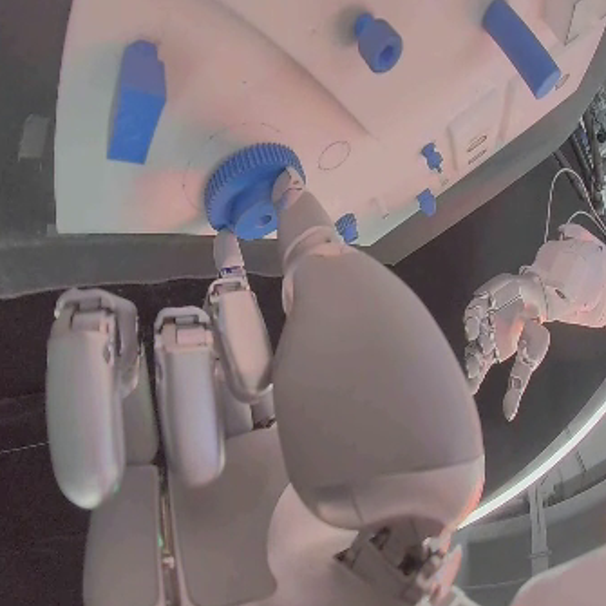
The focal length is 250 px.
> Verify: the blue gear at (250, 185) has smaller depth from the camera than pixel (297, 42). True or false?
false
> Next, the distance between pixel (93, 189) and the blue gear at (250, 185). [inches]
3.1 inches
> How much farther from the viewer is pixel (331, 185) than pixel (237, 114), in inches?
3.5 inches
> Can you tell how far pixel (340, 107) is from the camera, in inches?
4.3 inches
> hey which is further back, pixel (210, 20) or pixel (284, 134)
pixel (284, 134)
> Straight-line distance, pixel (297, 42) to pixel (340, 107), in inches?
2.2 inches
